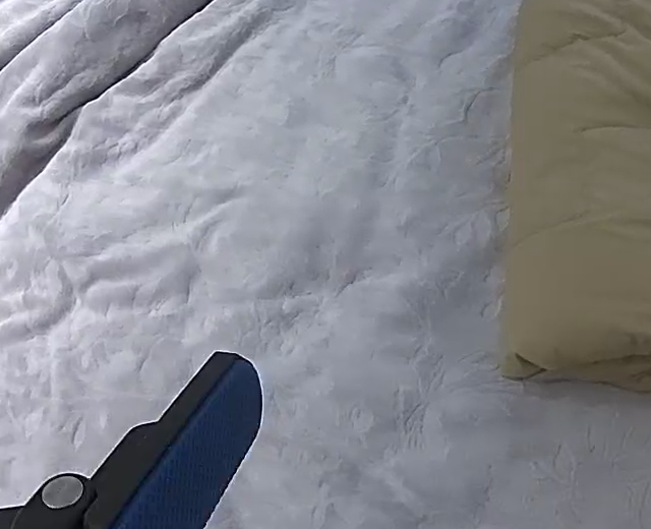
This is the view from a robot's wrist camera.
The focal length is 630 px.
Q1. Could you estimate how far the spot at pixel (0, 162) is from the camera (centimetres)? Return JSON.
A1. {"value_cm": 58.7}

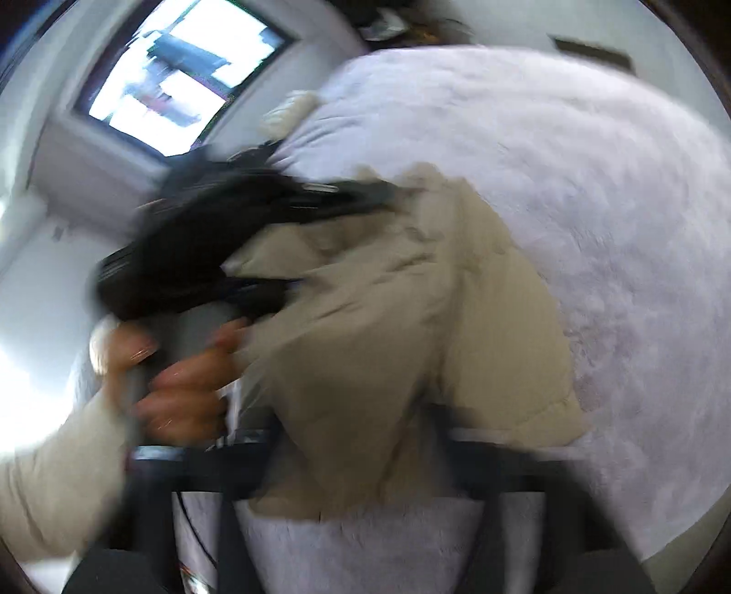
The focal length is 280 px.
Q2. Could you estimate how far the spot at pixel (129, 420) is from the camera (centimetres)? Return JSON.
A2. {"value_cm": 8.1}

